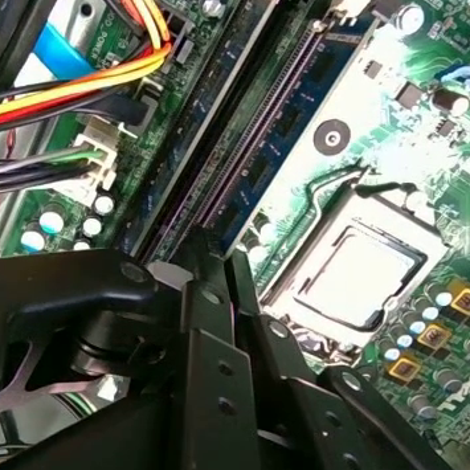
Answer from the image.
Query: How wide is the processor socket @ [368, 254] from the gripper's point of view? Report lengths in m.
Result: That'd be about 0.054 m.
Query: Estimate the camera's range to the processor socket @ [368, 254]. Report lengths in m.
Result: Somewhere near 0.187 m.
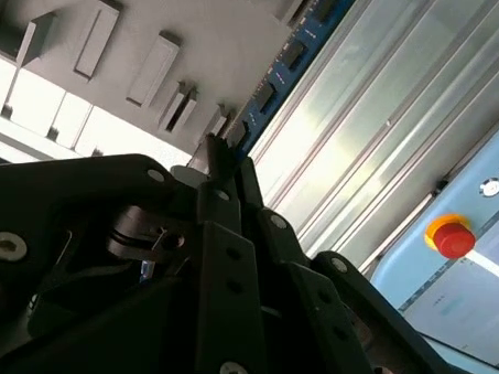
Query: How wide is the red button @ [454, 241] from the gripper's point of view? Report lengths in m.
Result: That'd be about 0.028 m.
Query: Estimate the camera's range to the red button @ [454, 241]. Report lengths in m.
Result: Somewhere near 0.350 m.
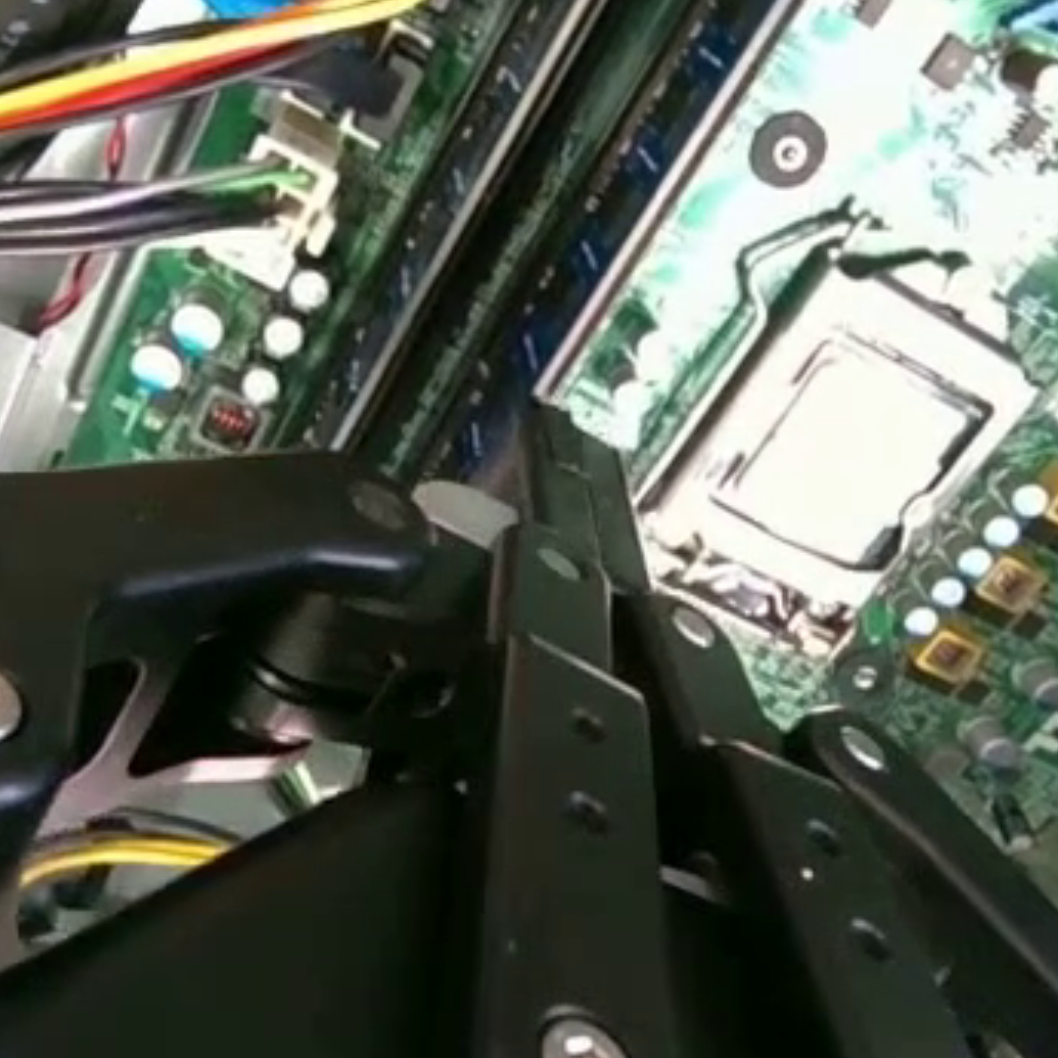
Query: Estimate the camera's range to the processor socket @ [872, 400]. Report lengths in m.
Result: Somewhere near 0.204 m.
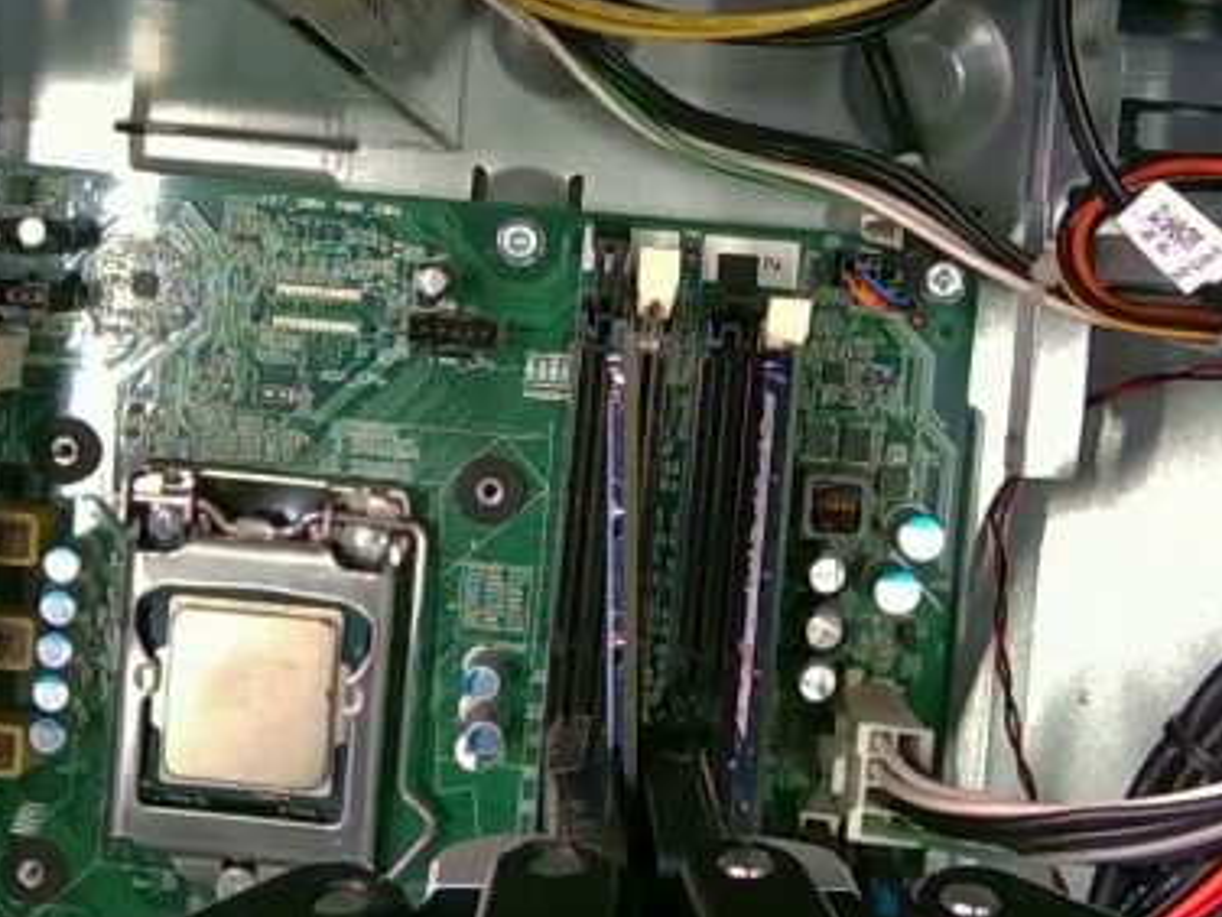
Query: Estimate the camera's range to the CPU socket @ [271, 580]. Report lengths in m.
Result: Somewhere near 0.219 m.
